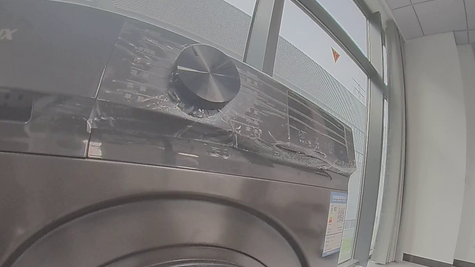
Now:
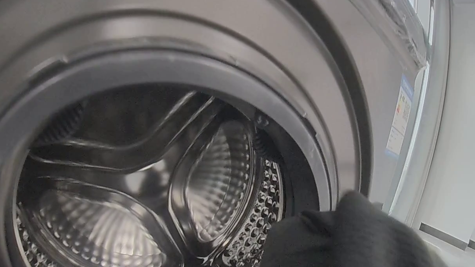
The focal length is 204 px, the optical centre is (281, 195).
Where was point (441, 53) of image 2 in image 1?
[397, 91]
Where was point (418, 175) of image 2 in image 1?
[391, 211]
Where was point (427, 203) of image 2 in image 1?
[405, 235]
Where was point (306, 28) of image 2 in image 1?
[237, 220]
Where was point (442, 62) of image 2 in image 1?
[399, 101]
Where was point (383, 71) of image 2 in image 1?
[309, 207]
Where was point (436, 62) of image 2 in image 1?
[393, 103]
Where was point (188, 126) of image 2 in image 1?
hidden
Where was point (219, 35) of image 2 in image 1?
[182, 253]
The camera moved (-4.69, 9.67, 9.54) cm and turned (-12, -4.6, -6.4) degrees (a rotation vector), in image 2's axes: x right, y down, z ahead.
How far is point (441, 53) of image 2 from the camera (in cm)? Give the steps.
Same point in image 1: (397, 91)
Lens distortion: too large to triangulate
Estimated depth ≈ 139.3 cm
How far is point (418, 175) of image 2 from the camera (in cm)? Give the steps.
Same point in image 1: (391, 211)
Lens distortion: too large to triangulate
Estimated depth ≈ 172.2 cm
